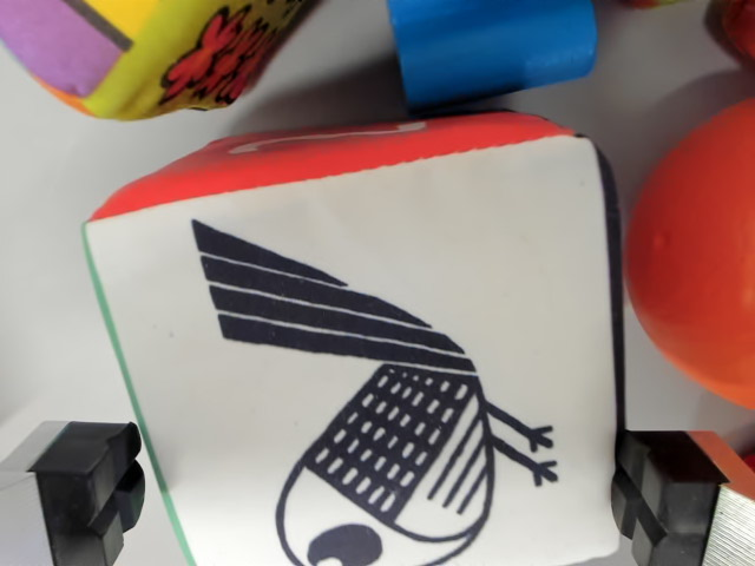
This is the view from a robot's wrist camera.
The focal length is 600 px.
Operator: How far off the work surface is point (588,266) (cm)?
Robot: Around 7.8 cm.
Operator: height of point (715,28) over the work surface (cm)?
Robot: Around 0.0 cm.
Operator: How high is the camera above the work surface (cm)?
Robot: Around 16.5 cm.
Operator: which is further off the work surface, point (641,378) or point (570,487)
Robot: Point (570,487).
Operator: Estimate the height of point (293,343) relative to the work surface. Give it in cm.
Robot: Around 7.9 cm.
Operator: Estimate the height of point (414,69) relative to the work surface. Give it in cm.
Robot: Around 3.2 cm.
